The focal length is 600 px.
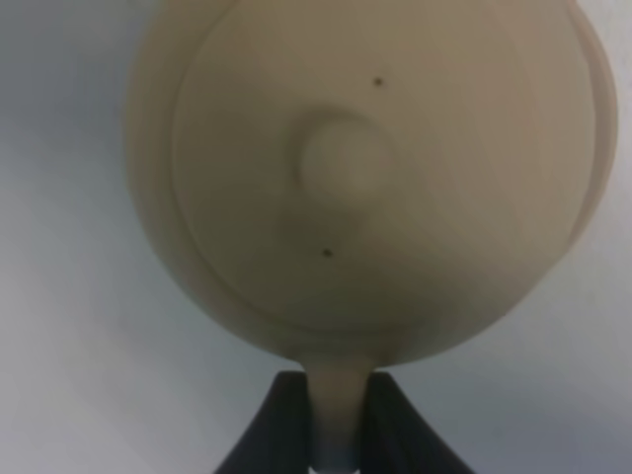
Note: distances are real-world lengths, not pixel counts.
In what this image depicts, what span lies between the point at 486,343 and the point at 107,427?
148mm

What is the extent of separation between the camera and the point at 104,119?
17.8 cm

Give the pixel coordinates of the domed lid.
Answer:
(395, 148)

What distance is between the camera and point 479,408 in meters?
0.21

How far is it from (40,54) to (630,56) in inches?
6.26

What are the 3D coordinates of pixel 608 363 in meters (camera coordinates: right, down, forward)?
(0.097, 0.043, 0.201)

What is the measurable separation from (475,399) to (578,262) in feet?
0.20

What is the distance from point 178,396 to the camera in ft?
0.74

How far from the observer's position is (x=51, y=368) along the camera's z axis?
228mm

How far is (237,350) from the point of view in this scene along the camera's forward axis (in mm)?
210

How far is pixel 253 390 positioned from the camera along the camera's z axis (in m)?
0.22

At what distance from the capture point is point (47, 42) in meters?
0.17

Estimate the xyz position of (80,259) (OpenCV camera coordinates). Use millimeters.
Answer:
(-79, 8, 204)

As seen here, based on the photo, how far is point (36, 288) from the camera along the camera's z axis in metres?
0.21

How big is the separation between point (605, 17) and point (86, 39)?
0.454ft
